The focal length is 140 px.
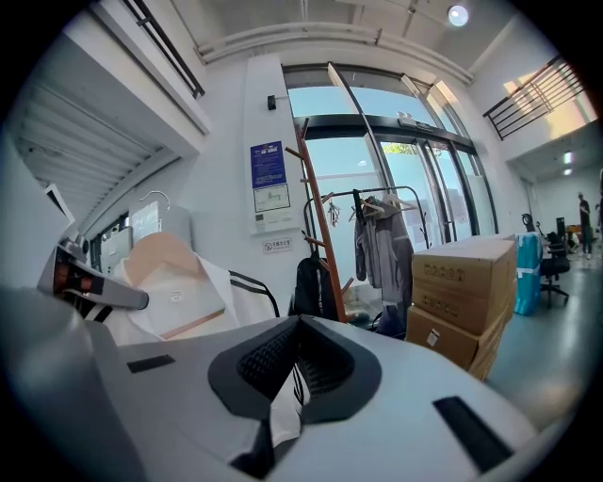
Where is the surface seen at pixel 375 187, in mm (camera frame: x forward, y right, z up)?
(1473, 854, 660)

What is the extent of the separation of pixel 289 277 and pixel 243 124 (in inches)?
63.53

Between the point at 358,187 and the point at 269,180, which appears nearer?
the point at 269,180

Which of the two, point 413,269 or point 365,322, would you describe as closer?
point 413,269

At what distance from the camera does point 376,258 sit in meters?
1.101

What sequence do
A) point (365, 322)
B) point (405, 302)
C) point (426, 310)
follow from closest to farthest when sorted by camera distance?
point (426, 310) → point (405, 302) → point (365, 322)

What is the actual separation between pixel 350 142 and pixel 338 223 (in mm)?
1113

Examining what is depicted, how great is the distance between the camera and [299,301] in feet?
3.089

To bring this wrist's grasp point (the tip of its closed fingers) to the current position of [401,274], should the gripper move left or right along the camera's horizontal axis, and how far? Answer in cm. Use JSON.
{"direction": "right", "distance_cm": 71.9}

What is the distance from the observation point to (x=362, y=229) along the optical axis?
46.79 inches

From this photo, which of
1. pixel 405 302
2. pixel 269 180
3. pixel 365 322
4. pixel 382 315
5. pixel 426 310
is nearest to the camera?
pixel 426 310

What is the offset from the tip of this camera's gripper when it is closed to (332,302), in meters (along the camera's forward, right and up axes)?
(0.781, 0.208, -0.330)

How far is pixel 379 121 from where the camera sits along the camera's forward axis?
54.35 inches

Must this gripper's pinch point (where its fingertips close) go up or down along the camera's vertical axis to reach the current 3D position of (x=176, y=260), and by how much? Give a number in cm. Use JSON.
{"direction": "up", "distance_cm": 3.0}

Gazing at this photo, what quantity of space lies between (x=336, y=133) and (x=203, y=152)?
5.159 feet

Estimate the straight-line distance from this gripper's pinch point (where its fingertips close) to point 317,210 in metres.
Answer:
0.497

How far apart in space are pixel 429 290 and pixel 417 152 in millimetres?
2110

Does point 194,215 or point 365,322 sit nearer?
point 194,215

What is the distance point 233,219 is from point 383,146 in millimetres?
1991

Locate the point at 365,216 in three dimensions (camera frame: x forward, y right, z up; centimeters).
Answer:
(104.9, 49.8, 22.5)

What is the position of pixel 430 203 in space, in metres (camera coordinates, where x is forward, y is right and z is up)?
(1.445, 1.679, 0.536)

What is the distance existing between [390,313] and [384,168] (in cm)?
160.6

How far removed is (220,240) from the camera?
45.29 inches

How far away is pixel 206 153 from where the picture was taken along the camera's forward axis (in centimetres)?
117.7

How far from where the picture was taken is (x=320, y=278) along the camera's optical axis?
97.7 centimetres

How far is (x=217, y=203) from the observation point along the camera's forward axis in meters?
1.155

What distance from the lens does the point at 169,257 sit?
0.523ft
